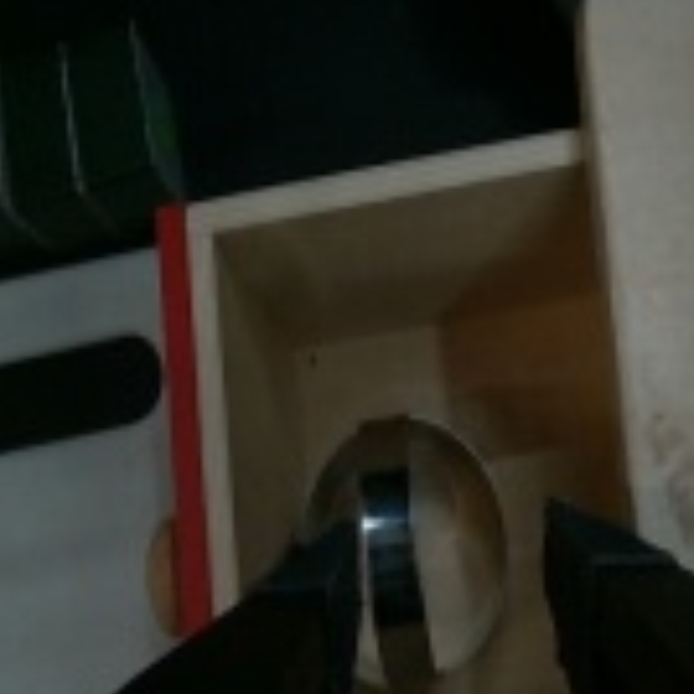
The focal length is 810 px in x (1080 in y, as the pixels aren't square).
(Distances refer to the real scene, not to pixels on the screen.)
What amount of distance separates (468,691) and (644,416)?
11.4 centimetres

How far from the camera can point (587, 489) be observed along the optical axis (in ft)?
0.819

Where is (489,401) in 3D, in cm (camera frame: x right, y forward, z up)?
(4.6, 25.8, -1.3)

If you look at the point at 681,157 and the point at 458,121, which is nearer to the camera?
the point at 681,157

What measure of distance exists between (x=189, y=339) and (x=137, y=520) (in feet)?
0.332

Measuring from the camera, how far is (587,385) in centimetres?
25.5

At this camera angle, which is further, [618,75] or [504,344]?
[504,344]

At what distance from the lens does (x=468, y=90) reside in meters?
0.292

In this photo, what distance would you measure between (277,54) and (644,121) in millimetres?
168

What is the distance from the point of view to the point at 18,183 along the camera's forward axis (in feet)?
0.888

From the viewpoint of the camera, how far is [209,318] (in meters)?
0.189

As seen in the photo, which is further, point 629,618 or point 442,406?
point 442,406

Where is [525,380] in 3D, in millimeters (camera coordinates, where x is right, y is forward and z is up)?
(58, 258, -8)

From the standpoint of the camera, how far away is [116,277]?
29.0 centimetres

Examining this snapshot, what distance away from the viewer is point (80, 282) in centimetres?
29.1

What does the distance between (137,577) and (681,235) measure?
0.625ft

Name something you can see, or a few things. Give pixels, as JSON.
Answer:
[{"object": "round metal cutter", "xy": [411, 510]}]

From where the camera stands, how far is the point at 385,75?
0.974ft
